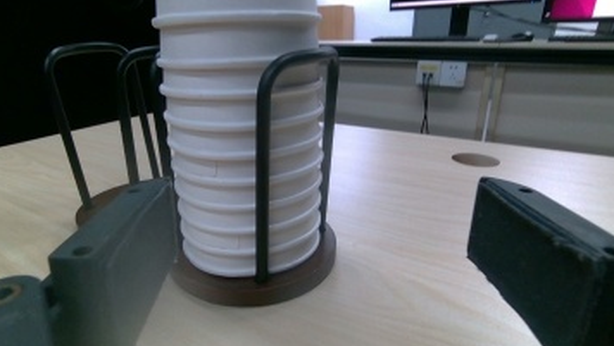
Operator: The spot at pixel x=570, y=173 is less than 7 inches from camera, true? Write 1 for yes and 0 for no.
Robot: 0
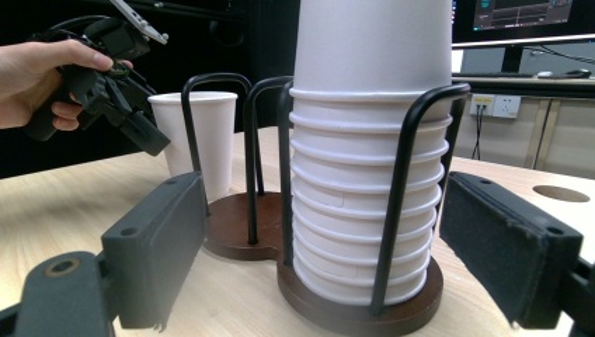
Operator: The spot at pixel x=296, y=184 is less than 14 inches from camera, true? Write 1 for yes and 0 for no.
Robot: 1
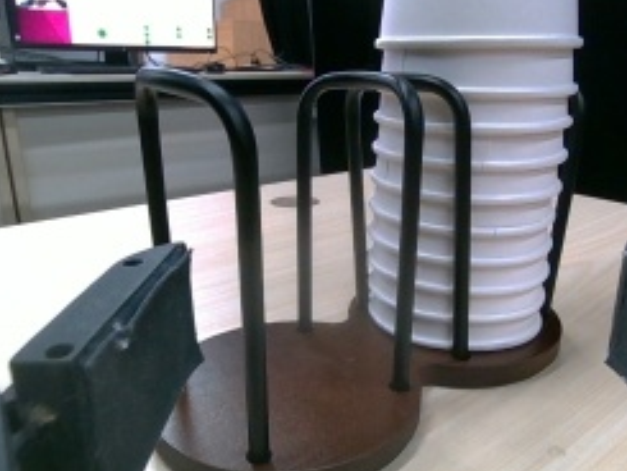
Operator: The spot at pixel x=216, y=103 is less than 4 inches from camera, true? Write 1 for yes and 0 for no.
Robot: 0
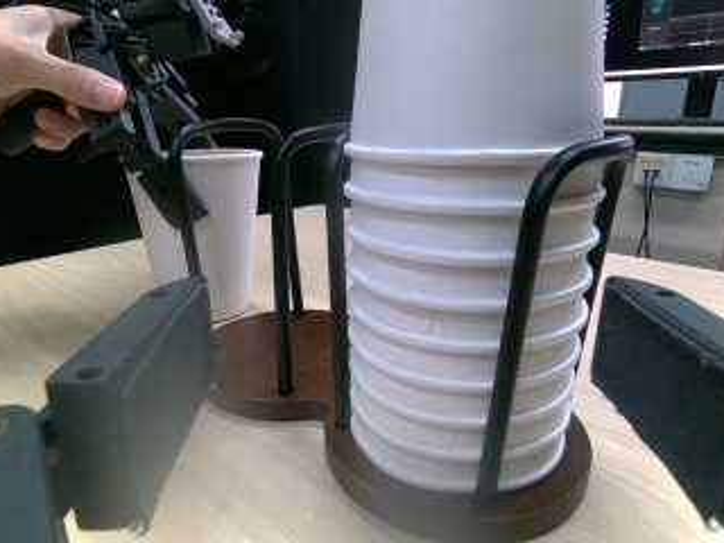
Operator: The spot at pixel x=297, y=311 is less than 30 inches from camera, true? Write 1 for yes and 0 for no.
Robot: 1
